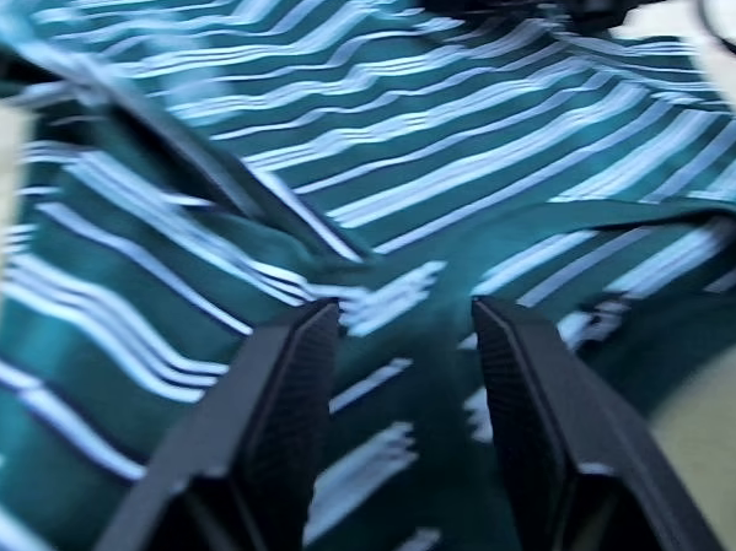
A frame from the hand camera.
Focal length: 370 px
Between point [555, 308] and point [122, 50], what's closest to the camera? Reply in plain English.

Of point [555, 308] and point [122, 50], the shallower in depth is point [555, 308].

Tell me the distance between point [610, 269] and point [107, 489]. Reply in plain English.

The Euclidean distance from point [610, 269] to point [107, 489] measures 7.4 inches.

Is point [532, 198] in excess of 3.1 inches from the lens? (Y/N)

Y

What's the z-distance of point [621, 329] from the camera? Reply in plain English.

The camera sees point [621, 329] at a depth of 5.4 inches.

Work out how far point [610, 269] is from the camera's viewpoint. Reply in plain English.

The estimated depth of point [610, 269] from the camera is 5.8 inches.

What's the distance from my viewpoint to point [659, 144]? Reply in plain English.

The depth of point [659, 144] is 7.8 inches.

